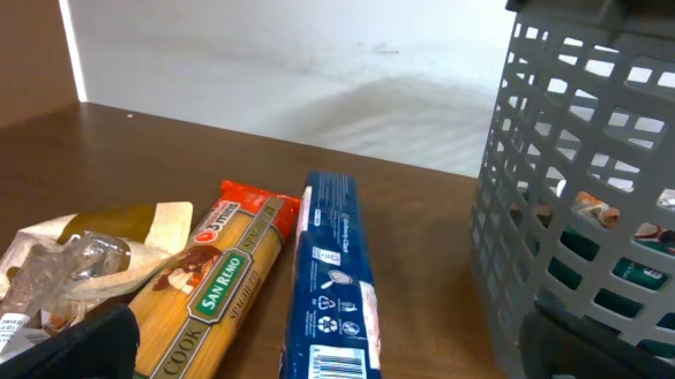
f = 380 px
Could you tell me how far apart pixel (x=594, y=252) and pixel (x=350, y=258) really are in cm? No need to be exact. approx. 16cm
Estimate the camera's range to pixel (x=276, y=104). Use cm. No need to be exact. approx. 63cm
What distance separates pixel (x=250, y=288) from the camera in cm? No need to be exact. approx. 31cm
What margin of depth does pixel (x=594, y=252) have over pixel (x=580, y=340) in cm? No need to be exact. approx. 13cm
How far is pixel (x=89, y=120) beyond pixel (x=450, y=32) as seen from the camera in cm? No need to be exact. approx. 9cm
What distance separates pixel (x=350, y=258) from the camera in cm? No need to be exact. approx. 28cm
